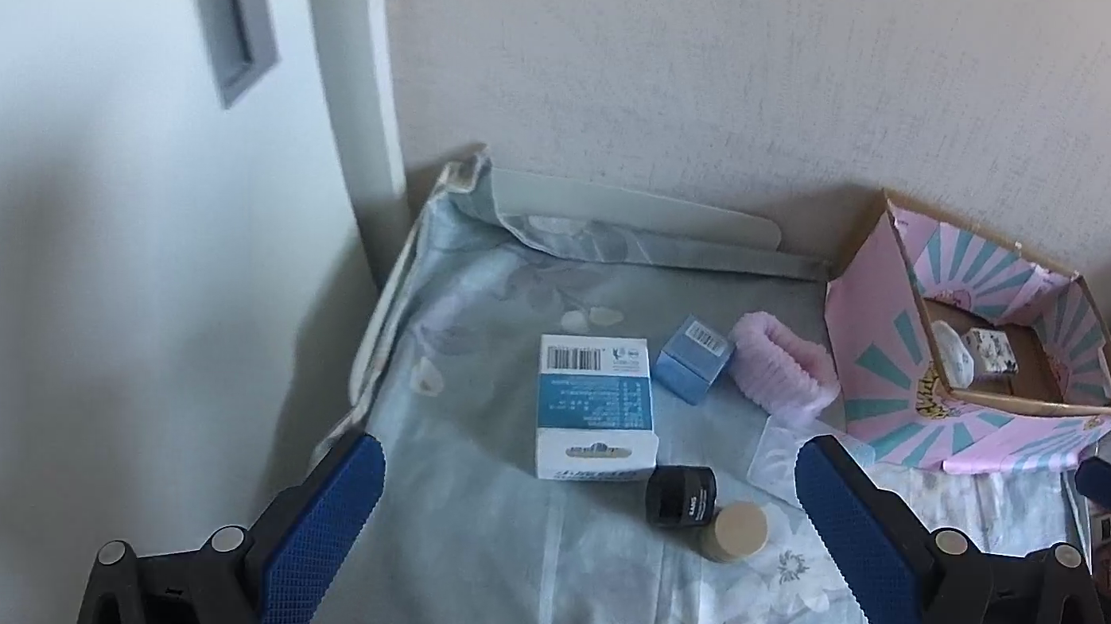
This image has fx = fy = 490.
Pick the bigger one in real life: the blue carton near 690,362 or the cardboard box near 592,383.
cardboard box
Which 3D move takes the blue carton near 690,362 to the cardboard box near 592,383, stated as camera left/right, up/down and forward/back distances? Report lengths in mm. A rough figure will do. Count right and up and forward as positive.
[-65, -11, -24]
